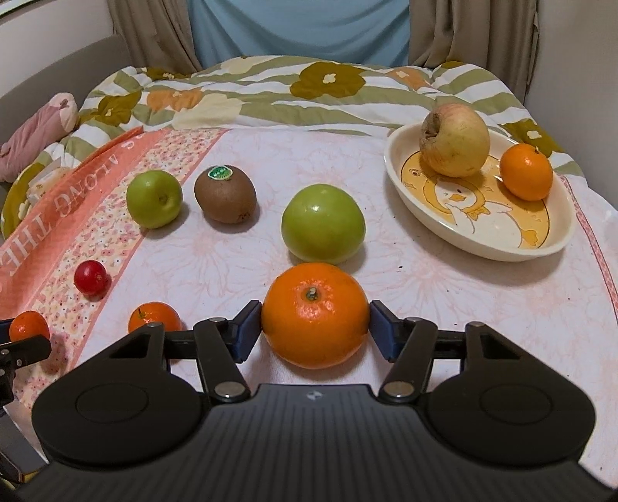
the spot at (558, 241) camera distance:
16.5 cm
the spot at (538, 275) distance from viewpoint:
18.4 cm
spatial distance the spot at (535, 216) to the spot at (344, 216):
20.4 cm
